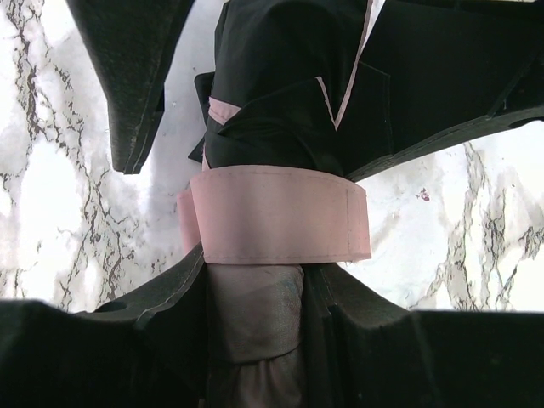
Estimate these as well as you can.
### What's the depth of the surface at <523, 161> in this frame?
Approx. 0.199 m.

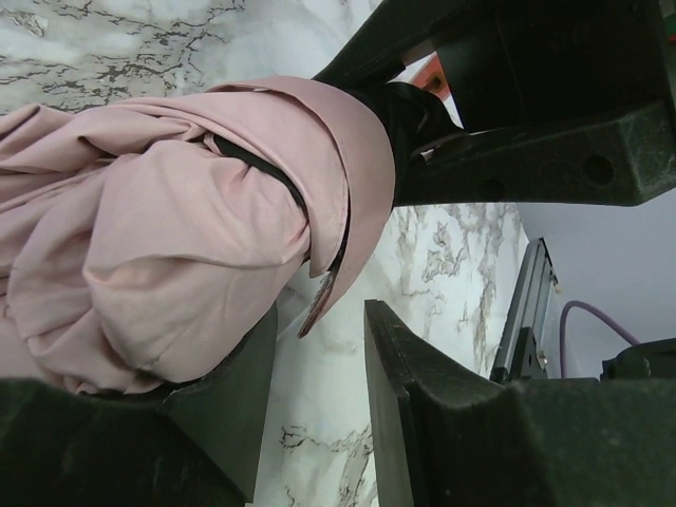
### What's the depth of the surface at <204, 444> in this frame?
Approx. 0.065 m.

